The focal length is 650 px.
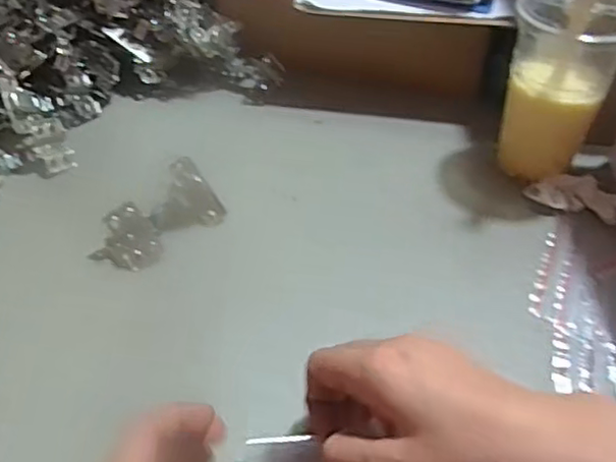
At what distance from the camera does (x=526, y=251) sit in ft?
1.724

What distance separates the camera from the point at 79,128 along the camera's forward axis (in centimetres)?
60.6

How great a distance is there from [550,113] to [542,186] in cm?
7.2

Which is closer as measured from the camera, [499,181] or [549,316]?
[549,316]

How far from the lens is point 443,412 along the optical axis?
0.305 m

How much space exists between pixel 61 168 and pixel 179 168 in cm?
12.6

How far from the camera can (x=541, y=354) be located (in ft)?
1.509

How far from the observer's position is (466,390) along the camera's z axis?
30.8cm

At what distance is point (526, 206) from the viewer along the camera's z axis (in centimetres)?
56.1

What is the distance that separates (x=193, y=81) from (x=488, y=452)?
0.493 metres

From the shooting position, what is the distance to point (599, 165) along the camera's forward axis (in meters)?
0.615

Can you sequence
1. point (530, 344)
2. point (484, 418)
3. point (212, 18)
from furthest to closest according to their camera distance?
point (212, 18), point (530, 344), point (484, 418)

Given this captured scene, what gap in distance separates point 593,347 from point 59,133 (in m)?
0.462

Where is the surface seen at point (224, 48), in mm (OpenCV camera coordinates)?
(-87, -191, 651)

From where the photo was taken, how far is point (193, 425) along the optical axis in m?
0.351

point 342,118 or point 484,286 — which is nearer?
point 484,286

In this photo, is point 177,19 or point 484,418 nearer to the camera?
point 484,418

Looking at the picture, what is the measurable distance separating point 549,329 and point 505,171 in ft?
0.563

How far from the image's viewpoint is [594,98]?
521 mm

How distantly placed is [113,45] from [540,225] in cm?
44.1

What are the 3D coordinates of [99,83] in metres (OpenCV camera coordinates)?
(-0.215, -0.152, 0.639)

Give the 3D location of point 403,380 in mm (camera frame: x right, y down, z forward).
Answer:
(44, 69, 316)

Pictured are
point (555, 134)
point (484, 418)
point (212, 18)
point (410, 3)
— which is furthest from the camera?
point (212, 18)
